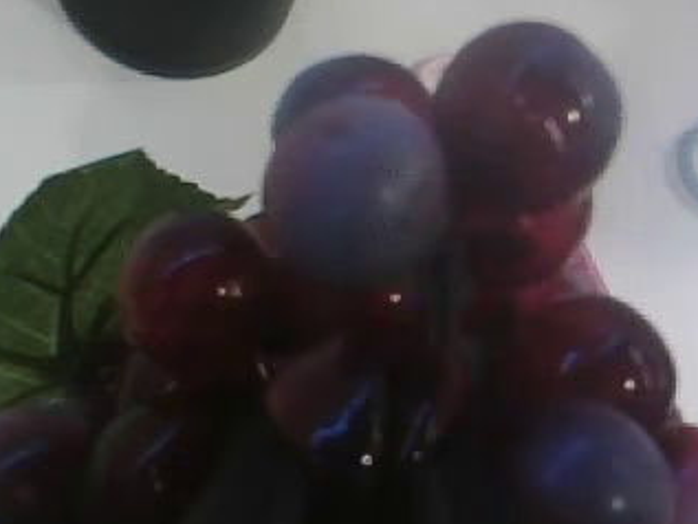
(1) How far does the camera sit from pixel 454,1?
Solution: around 37.8 cm
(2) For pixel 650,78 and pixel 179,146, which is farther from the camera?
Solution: pixel 650,78
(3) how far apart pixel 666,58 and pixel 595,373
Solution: around 30.4 cm
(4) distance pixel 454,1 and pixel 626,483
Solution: around 29.6 cm
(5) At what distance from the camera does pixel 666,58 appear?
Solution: around 39.7 cm
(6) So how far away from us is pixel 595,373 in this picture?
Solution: around 12.0 cm
